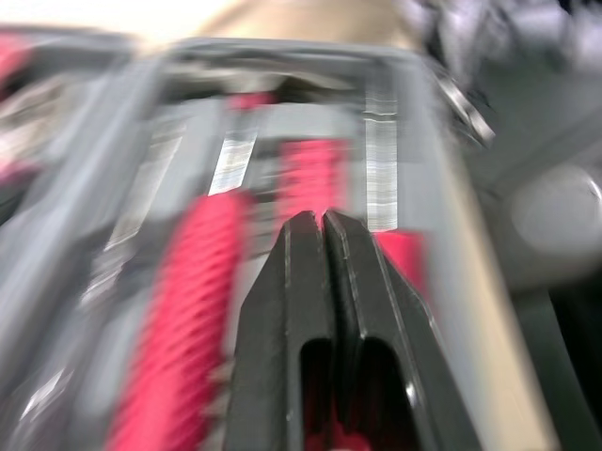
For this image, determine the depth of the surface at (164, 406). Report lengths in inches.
Approx. 3 in.
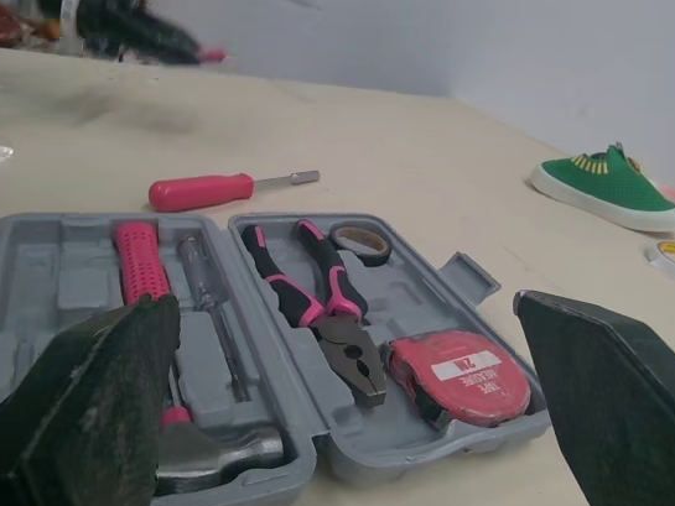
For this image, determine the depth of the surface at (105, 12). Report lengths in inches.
Approx. 16 in.
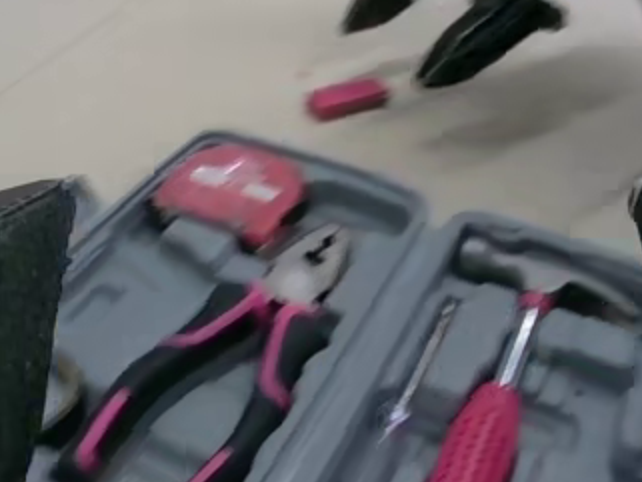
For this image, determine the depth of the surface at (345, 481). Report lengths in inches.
Approx. 10 in.
